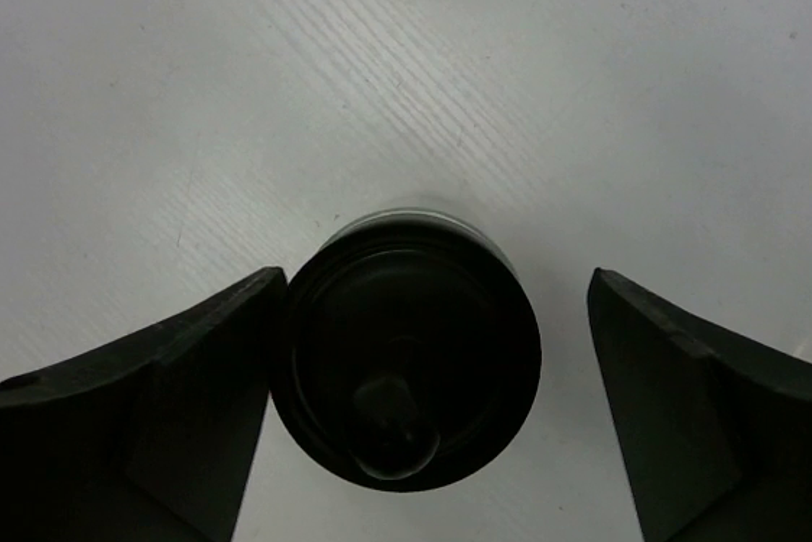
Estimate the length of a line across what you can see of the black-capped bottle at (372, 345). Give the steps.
True size ≈ 5.6 cm
Edges: (284, 323), (536, 386)
Size in pixels = √((536 − 284)² + (386 − 323)²) = 260 px
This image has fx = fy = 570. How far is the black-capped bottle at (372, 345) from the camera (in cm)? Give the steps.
Distance = focal length × true size ÷ size in pixels = 570 × 5.6 ÷ 260 = 12.3 cm
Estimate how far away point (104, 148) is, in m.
0.229
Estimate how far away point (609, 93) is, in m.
0.229
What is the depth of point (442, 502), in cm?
23.6
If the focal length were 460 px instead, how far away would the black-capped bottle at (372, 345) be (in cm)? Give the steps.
Distance = focal length × true size ÷ size in pixels = 460 × 5.6 ÷ 260 = 9.9 cm
